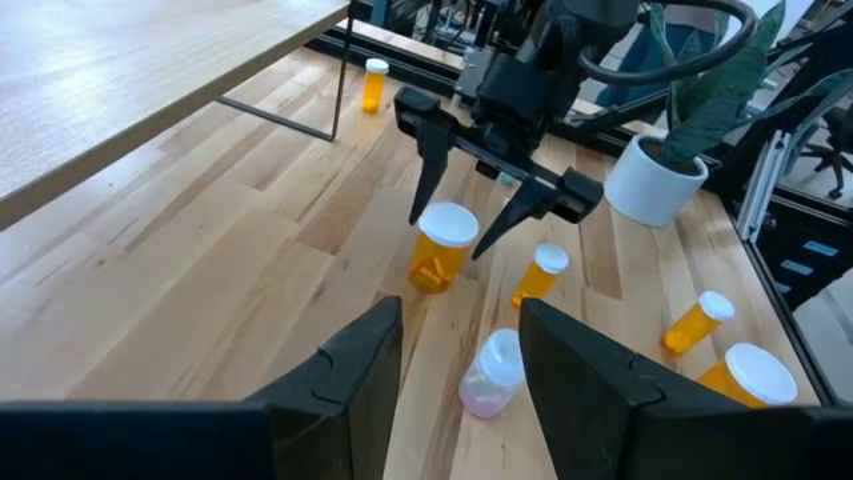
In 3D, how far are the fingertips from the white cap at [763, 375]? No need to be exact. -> 0.30 m
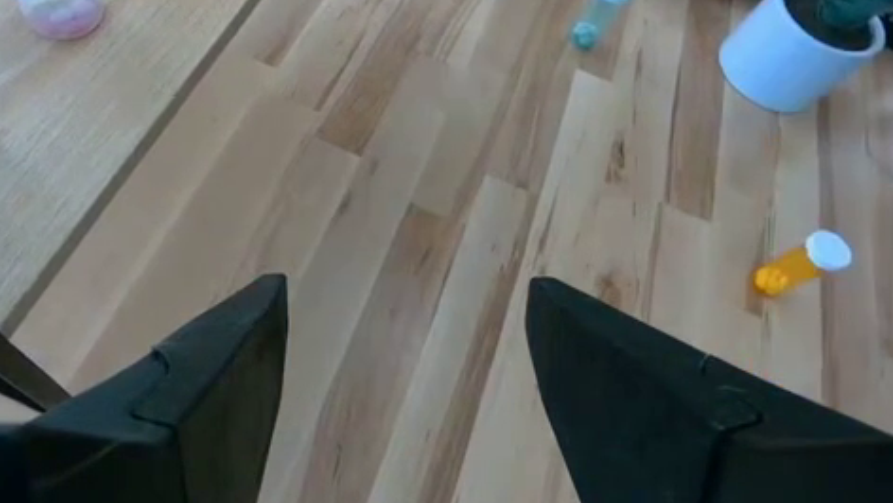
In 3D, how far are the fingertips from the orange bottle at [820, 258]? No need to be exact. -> 0.41 m
